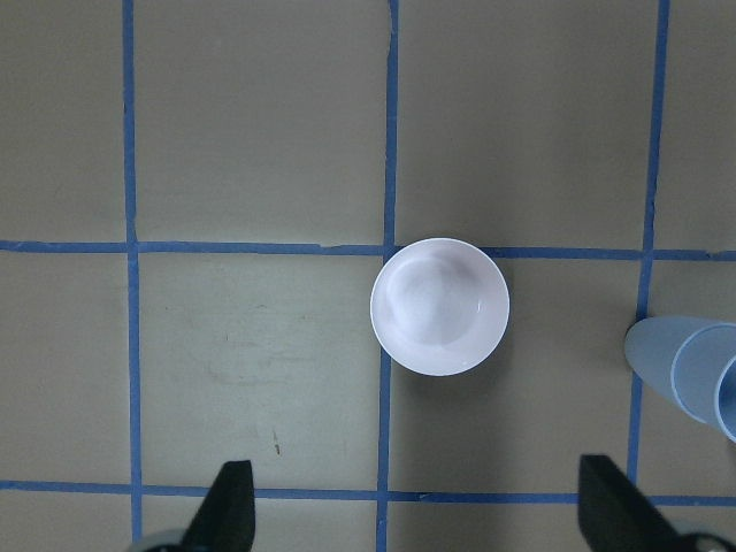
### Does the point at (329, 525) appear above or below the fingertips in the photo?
In the photo, the point at (329, 525) is below the fingertips.

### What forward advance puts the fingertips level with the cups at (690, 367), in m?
Roughly 0.221 metres.

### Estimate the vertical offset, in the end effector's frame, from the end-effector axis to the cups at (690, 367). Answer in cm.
It's 3.2 centimetres down.

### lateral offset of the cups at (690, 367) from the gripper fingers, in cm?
I'd say 21.5 centimetres to the right.

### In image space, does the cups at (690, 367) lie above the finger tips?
Yes.

